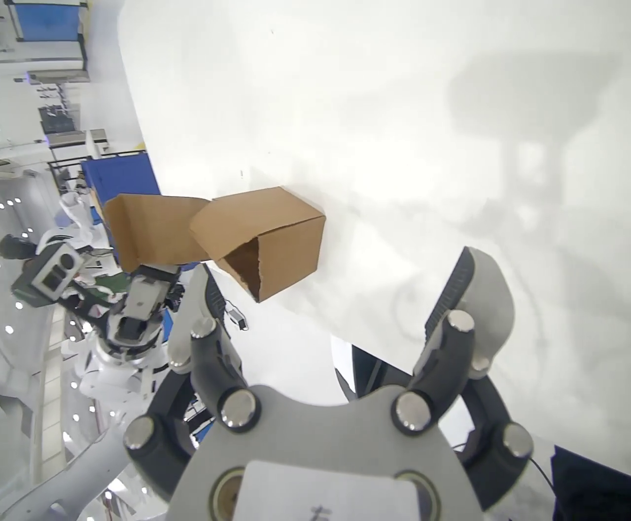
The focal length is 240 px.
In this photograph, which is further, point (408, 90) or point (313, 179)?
point (313, 179)

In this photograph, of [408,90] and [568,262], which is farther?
[408,90]

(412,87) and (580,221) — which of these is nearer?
(580,221)

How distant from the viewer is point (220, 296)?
0.350 ft

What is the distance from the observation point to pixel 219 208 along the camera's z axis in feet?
0.724

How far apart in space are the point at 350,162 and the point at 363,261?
92 mm

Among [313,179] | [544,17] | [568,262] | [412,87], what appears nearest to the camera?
[544,17]

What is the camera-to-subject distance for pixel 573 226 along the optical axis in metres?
0.122

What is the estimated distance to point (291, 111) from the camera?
8.94 inches

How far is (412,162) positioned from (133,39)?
66.9cm

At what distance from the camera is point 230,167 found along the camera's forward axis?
34.0 centimetres

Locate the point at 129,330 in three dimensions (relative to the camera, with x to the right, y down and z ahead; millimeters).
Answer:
(-214, 87, 246)

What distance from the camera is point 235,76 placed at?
0.267m

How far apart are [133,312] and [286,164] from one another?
0.232m

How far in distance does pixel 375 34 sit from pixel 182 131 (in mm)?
402

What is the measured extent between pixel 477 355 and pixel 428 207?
0.393ft

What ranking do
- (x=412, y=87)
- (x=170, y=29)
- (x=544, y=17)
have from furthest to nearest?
(x=170, y=29), (x=412, y=87), (x=544, y=17)

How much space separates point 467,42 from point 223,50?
0.272 meters

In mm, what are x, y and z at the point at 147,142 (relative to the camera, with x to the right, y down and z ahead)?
(-467, -287, 595)

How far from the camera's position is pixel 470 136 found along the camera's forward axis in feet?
0.461

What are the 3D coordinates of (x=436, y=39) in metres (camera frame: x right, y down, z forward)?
(0.067, -0.126, 0.134)

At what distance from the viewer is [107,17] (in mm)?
2511

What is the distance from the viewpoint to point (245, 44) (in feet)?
0.779
